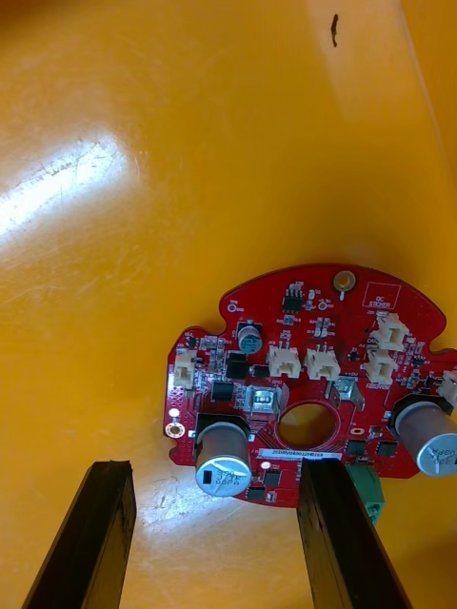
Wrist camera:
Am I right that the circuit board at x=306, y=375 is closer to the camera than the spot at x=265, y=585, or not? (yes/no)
Yes.
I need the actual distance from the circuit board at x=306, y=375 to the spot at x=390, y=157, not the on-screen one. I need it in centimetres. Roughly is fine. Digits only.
7
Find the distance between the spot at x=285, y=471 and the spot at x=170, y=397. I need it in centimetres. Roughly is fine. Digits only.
5
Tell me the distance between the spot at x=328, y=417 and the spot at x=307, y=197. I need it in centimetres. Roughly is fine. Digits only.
7
